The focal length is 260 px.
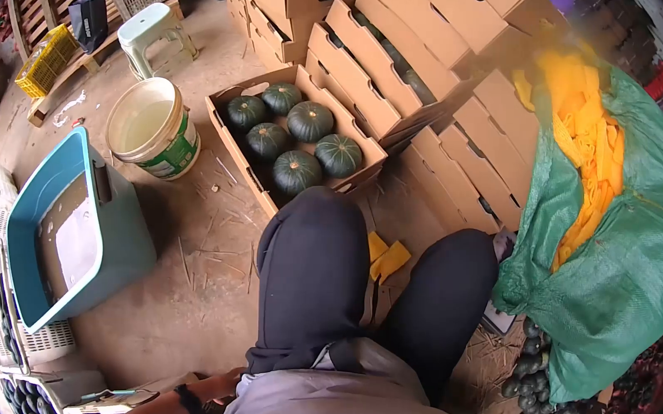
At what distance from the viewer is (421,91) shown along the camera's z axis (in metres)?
0.50

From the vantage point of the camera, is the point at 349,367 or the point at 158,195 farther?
the point at 158,195

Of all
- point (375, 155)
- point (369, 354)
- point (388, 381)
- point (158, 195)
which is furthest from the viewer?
point (158, 195)

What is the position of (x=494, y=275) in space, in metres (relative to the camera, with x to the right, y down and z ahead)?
(0.308, 0.130, 0.398)

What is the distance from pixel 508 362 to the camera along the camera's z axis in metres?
0.73

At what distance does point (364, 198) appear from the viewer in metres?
0.80

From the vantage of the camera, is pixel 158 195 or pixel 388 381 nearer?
pixel 388 381

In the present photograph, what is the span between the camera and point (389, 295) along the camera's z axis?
75.3 centimetres

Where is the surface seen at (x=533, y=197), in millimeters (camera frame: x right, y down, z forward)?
(388, -16, 378)

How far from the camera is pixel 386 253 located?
749 mm

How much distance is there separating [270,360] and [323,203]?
262 millimetres

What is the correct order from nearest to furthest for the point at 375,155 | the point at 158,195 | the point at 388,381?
the point at 388,381, the point at 375,155, the point at 158,195

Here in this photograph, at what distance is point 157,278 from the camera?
666 millimetres

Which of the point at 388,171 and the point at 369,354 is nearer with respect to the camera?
the point at 369,354

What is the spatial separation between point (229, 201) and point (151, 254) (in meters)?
0.33

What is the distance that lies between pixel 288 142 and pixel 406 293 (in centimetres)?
39.6

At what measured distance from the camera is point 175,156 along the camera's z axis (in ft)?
2.08

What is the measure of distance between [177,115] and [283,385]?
0.65m

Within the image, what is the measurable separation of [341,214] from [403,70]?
40.8 cm

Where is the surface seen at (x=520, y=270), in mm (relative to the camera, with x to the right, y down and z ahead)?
(396, 134, 417)

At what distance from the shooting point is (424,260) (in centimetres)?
46.9

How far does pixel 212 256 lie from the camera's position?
0.71 meters

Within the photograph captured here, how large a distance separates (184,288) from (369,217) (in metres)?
0.63
